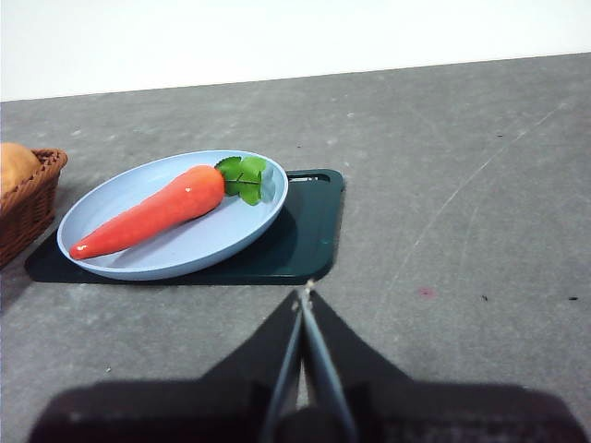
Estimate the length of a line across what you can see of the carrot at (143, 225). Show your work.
Actual span ≈ 12.4 cm
Edges: (95, 256), (222, 175)
Apparent span = √((222 - 95)² + (256 - 175)²) = 151 px
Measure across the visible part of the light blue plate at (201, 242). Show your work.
Actual span ≈ 18.7 cm
Edges: (58, 245), (287, 188)
Apparent span = √((287 - 58)² + (245 - 188)²) = 236 px
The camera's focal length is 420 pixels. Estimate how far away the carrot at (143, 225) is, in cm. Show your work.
Depth = focal length × actual span / apparent span = 420 × 12.4 / 151 = 34.5 cm
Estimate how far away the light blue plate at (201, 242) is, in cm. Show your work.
Depth = focal length × actual span / apparent span = 420 × 18.7 / 236 = 33.3 cm
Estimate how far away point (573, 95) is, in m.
0.52
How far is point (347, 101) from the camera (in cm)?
61.2
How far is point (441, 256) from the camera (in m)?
0.31
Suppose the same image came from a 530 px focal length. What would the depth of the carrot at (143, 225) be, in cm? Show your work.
Depth = focal length × actual span / apparent span = 530 × 12.4 / 151 = 43.5 cm
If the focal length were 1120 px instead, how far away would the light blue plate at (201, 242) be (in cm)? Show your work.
Depth = focal length × actual span / apparent span = 1120 × 18.7 / 236 = 88.7 cm
